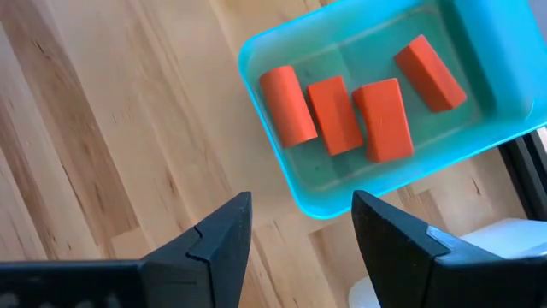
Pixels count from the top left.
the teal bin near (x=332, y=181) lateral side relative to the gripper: Right
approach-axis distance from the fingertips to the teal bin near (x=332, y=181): 126 mm
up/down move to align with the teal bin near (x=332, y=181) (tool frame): Down by 53 mm
